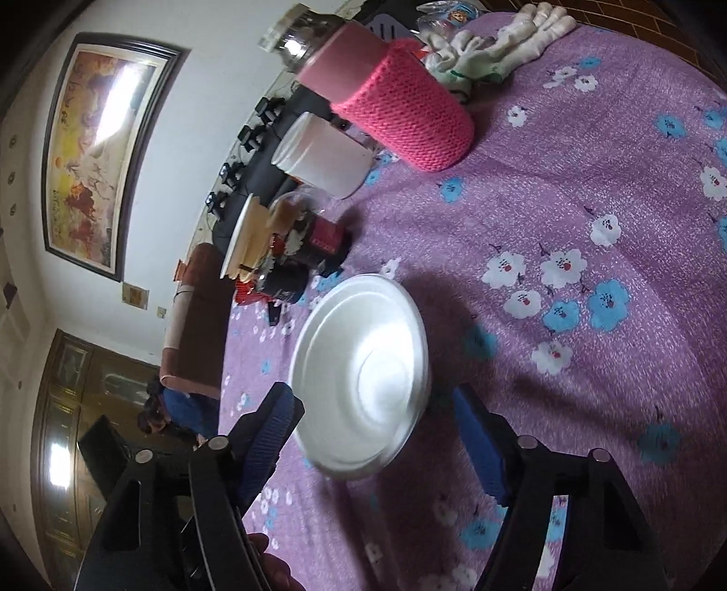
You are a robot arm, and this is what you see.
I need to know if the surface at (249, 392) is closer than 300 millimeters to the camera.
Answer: No
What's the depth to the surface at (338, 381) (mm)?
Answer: Maybe 225 millimeters.
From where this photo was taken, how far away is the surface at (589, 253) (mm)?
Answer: Somewhere near 113 millimeters.
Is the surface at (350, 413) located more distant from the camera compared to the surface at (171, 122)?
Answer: No
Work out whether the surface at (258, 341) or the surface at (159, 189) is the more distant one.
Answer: The surface at (159, 189), I'd say.
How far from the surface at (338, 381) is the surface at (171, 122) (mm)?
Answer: I'd say 1752 millimeters.
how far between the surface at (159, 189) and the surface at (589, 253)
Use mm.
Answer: Somewhere around 2037 millimeters.
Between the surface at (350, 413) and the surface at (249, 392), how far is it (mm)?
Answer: Roughly 285 millimeters.
